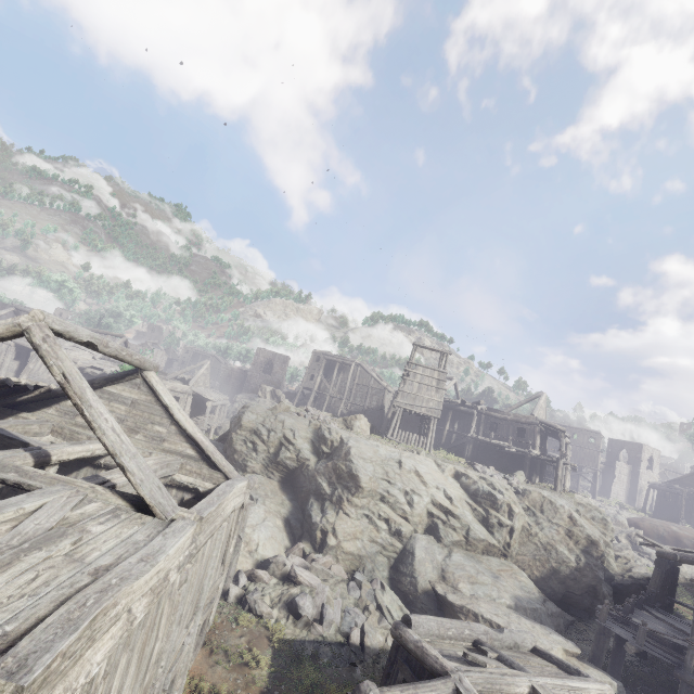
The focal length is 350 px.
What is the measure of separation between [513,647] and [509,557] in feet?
36.0

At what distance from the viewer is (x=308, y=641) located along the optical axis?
11781 mm

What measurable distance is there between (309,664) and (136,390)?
34.0 ft

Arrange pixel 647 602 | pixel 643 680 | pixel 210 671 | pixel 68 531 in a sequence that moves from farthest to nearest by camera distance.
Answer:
pixel 647 602 > pixel 643 680 > pixel 210 671 > pixel 68 531

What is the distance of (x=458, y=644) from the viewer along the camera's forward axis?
9508mm

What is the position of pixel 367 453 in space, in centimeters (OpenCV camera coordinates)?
(114, 607, 1972)

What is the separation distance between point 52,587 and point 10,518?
6.80ft

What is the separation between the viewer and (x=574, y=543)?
19984 mm

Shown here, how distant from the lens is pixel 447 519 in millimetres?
18547

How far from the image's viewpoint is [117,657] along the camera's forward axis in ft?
15.8

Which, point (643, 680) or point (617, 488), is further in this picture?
point (617, 488)

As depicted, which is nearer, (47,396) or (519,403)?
(47,396)

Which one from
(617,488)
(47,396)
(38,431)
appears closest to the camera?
(38,431)

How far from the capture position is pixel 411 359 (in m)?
29.1

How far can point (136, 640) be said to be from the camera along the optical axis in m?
5.34

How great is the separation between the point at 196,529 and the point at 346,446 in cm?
1295

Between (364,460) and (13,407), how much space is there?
48.9ft

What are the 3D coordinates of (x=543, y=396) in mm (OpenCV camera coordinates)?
(19462, 4879, 34312)

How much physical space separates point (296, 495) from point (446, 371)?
1536 centimetres

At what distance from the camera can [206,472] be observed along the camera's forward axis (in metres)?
11.4

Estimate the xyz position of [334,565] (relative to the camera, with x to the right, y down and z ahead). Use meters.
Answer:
(-0.56, 9.77, 15.51)

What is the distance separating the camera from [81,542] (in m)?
5.39
